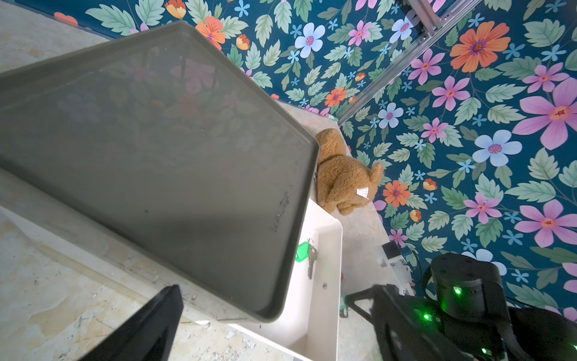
Do I correct left or right to get aligned with the silvery metal key? -> right
In the direction the gripper is pointing, how far off is the silvery metal key? No need to be exact. Don't use digits. -> twenty-one centimetres
What's the distance between the gripper's fingertips and the brown plush dog? No need to be exact. Don't use digits. -> forty-two centimetres
